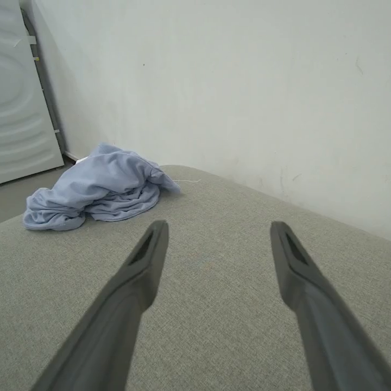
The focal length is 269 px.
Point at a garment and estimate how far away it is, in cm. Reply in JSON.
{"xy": [97, 190], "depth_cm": 39.3}
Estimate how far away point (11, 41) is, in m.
1.22
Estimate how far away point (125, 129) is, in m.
1.05
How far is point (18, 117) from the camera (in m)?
1.33
